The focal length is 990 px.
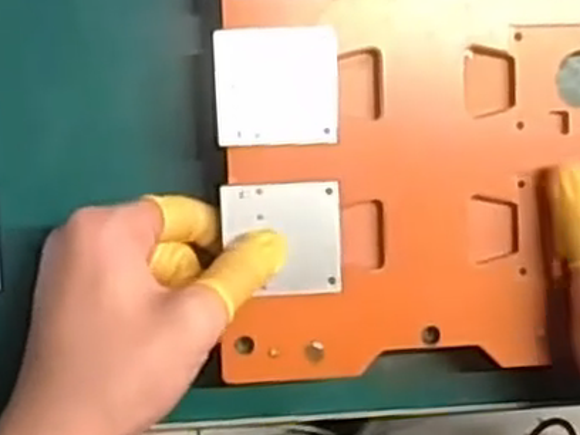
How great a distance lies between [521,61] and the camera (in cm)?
40.4

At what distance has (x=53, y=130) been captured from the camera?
415 millimetres

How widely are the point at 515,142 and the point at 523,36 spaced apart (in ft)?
0.142

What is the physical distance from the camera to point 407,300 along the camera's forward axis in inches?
16.03

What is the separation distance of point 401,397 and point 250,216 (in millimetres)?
120

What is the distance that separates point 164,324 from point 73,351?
33 millimetres

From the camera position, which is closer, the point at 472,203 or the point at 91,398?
the point at 91,398

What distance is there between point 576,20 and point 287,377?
0.186m

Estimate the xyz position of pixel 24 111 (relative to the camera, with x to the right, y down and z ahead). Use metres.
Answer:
(-0.111, -0.044, 0.413)

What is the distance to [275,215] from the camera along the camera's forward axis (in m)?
0.394

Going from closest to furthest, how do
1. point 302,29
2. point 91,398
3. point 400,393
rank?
point 91,398, point 302,29, point 400,393

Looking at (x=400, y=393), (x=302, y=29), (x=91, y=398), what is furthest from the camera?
(x=400, y=393)

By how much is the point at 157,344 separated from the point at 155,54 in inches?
5.33

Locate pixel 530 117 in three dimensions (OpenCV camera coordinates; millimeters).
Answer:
(99, -41, 407)

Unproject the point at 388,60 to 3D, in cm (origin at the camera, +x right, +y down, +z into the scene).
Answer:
(3.9, -6.3, 39.6)

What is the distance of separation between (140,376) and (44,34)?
0.156 metres

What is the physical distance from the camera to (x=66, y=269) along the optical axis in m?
0.361

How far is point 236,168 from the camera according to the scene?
0.393 meters

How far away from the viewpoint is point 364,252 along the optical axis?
404 mm

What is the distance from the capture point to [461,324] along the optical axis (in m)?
0.408

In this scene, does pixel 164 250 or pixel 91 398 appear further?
pixel 164 250

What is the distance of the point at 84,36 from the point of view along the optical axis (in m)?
0.414
